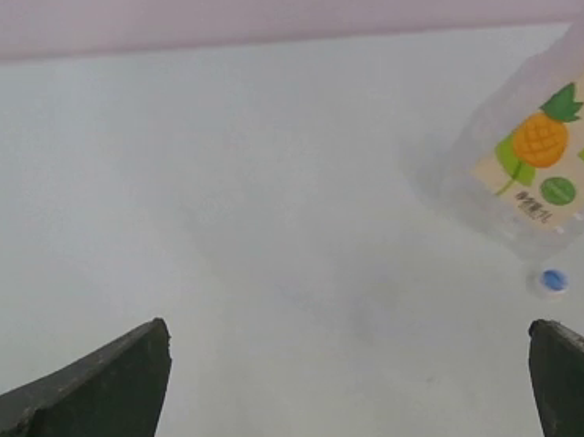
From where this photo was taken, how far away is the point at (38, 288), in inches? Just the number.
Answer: 19.8
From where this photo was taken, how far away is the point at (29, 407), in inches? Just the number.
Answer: 3.8
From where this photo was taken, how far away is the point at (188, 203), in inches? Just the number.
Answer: 22.7
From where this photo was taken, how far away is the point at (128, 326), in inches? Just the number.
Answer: 19.3
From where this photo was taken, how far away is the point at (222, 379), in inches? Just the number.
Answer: 18.5
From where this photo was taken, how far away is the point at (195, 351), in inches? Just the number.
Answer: 19.0
